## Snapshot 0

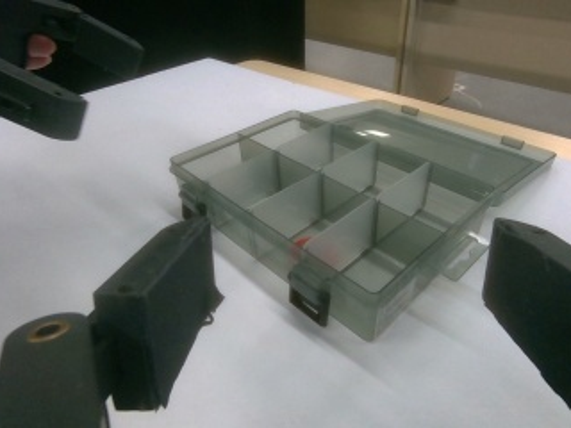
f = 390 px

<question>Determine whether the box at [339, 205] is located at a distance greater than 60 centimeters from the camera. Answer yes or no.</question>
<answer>no</answer>
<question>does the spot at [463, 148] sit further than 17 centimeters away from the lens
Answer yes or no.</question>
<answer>yes</answer>
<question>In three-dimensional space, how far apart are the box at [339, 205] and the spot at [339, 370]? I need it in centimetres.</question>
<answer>11.5 centimeters</answer>
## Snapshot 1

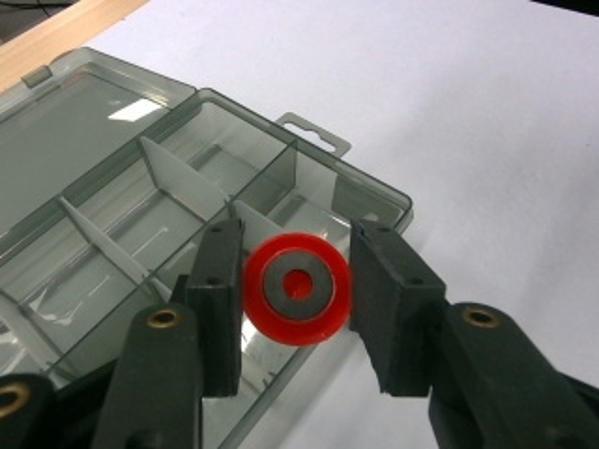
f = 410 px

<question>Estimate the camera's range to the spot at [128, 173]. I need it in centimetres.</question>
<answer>20.8 centimeters</answer>
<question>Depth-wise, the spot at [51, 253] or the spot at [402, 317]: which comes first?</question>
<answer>the spot at [402, 317]</answer>
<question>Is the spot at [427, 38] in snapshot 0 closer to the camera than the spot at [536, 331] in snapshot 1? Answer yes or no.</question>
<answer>no</answer>
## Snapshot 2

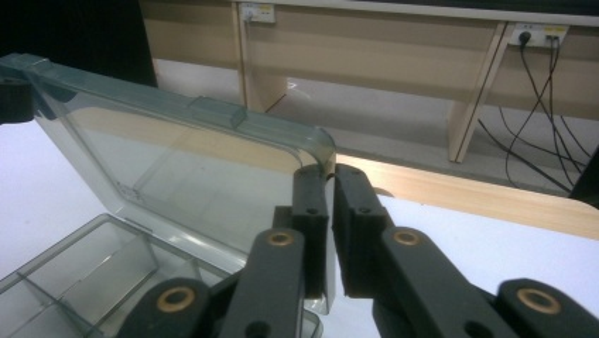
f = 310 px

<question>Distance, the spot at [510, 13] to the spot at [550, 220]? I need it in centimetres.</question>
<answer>120.5 centimeters</answer>
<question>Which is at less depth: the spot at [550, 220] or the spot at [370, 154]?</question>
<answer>the spot at [550, 220]</answer>
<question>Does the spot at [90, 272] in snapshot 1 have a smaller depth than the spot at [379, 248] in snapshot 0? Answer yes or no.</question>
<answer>yes</answer>
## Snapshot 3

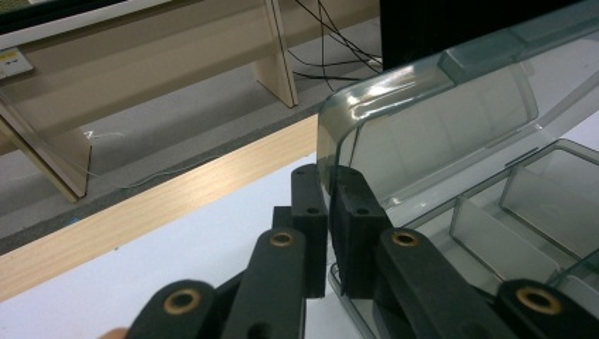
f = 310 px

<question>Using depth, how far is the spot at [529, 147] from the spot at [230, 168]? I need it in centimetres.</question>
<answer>28.8 centimeters</answer>
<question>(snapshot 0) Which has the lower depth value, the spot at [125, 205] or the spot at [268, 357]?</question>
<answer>the spot at [268, 357]</answer>
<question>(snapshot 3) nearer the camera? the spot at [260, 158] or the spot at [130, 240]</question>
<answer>the spot at [130, 240]</answer>
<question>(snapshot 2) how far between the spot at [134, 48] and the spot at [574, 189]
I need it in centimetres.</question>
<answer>171.6 centimeters</answer>
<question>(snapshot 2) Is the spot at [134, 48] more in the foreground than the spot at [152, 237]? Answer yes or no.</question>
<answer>no</answer>
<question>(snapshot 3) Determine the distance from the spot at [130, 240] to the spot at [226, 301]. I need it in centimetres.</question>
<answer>29.4 centimeters</answer>
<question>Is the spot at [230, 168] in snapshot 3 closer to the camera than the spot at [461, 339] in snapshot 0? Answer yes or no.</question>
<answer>no</answer>
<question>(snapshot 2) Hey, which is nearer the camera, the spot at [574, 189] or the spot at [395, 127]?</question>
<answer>the spot at [574, 189]</answer>
